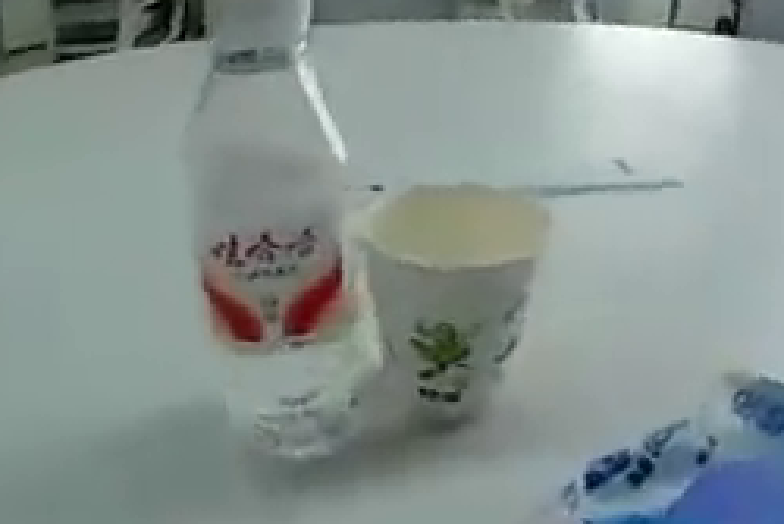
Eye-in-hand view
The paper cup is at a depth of 9.4 in.
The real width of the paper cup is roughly 2.2 in.
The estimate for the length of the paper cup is 3.8 in.
